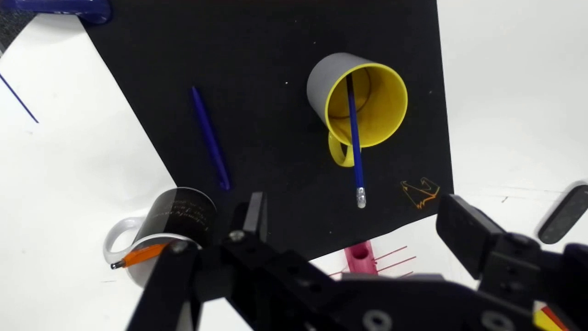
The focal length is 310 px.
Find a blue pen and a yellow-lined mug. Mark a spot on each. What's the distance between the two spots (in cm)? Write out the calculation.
Blue pen: at (213, 146), depth ≈ 38.8 cm
Yellow-lined mug: at (378, 84), depth ≈ 35.2 cm
Difference across the image ≈ 20.5 cm
Depth difference = 38.8 - 35.2 = 3.6 cm
Distance = √(difference across the image² + depth difference²) = √(20.5² + 3.6²) = 20.8 cm
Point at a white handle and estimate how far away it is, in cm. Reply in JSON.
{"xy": [131, 223], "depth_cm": 40.8}
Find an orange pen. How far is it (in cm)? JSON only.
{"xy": [139, 255], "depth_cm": 33.5}
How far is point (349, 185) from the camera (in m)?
0.45
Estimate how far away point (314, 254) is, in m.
0.49
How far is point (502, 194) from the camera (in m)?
0.49
